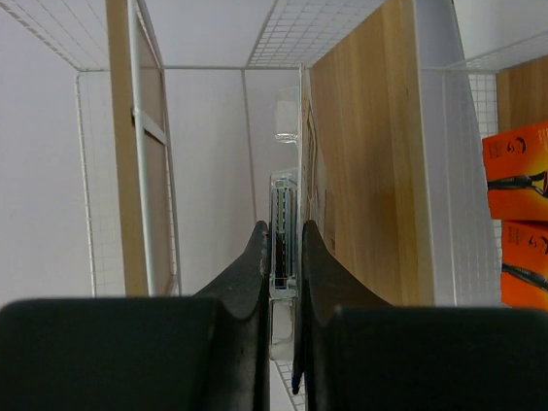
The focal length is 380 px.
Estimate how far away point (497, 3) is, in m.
0.466
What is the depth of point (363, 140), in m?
0.283
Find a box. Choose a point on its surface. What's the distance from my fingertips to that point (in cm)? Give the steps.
Where the fingertips would meet: at (288, 227), depth ~ 14.9 cm
Box: at (537, 163), depth ~ 38.6 cm
Forward = object depth - fingertip depth = 38.6 - 14.9 = 23.7 cm
Right of the fingertips ~ 25.3 cm
Down from the fingertips ~ -3.5 cm
Straight-line distance = sqrt(forward**2 + right**2 + down**2) = sqrt(23.7**2 + 25.3**2 + (-3.5)**2) = 34.8 cm
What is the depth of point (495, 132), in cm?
47.0
